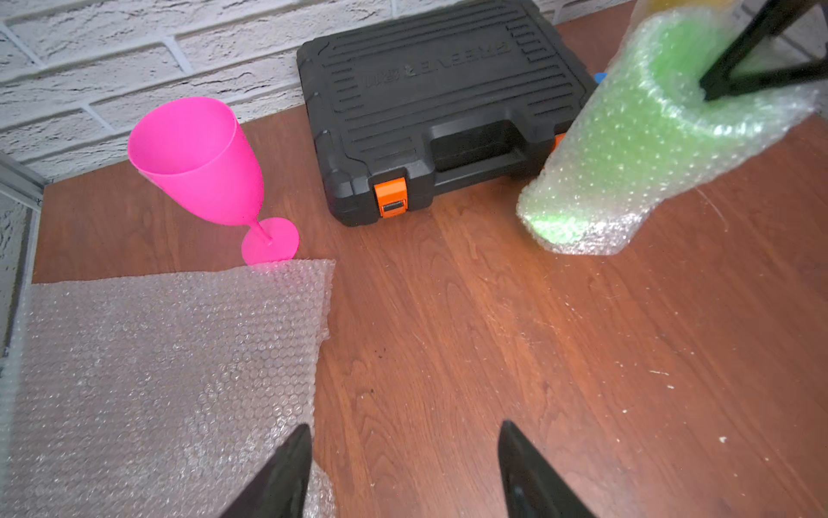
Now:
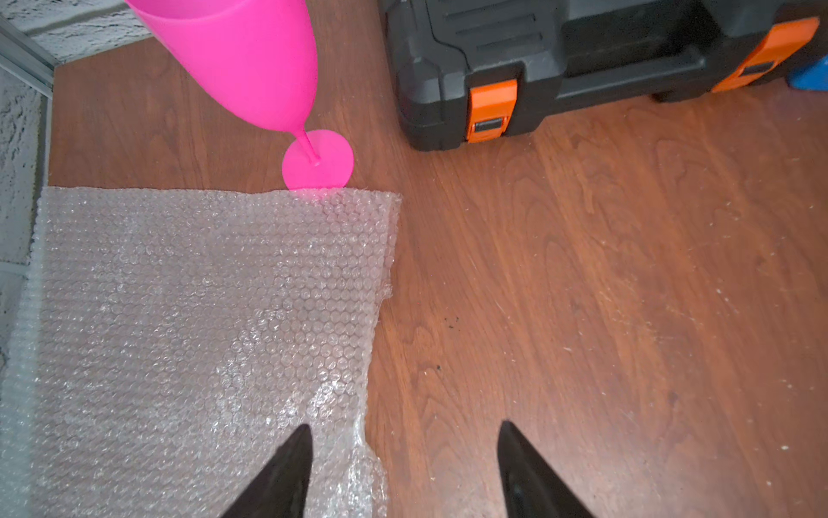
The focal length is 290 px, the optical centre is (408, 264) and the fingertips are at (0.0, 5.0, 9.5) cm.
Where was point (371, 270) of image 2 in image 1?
[313, 319]
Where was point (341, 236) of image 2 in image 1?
[288, 296]
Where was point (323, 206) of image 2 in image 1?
[274, 275]
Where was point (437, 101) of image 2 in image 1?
[351, 195]
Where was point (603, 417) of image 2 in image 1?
[498, 410]
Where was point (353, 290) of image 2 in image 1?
[300, 337]
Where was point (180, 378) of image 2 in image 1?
[151, 434]
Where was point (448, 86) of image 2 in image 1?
[357, 185]
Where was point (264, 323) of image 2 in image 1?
[226, 375]
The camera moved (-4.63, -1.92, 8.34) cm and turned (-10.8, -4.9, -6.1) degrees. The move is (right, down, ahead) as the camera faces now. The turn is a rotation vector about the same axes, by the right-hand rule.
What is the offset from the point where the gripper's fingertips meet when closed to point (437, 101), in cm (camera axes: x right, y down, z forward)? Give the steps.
Same point in image 1: (351, 195)
Lens distortion: small
Corrected for the turn = (351, 195) rotated by (10.8, 4.9, 6.1) degrees = (385, 130)
Parallax in x = 385 - 437 = -52 px
Pixels from centre = 385 - 408 = -23 px
Depth = (focal length × move right - pixels from centre × move ahead) / parallax = (290 × (-4.63) - (-23) × 8.34) / (-52) = (-1342.7 - (-191.82)) / (-52) = -1150.88 / (-52) = 22.1 cm
Right of the camera ≈ 2.2 cm
Down from the camera ≈ -11.7 cm
From the fingertips = (right, down, depth) - fingertips = (2.2, -11.7, 22.1) - (0.0, 5.0, 9.5) = (2.2, -16.7, 12.6) cm
Between the fingers? no
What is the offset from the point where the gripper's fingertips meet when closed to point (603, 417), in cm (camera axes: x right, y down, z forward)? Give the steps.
Same point in image 1: (498, 410)
Lens distortion: small
Corrected for the turn = (498, 410) rotated by (10.8, 4.9, 6.1) degrees = (505, 359)
Parallax in x = 505 - 603 = -98 px
Pixels from centre = 505 - 408 = 97 px
Depth = (focal length × move right - pixels from centre × move ahead) / parallax = (290 × (-4.63) - 97 × 8.34) / (-98) = (-1342.7 - 808.98) / (-98) = -2151.68 / (-98) = 22.0 cm
Right of the camera ≈ 14.9 cm
Down from the camera ≈ 10.7 cm
From the fingertips = (right, down, depth) - fingertips = (14.9, 10.7, 22.0) - (0.0, 5.0, 9.5) = (14.9, 5.7, 12.5) cm
Between the fingers? no
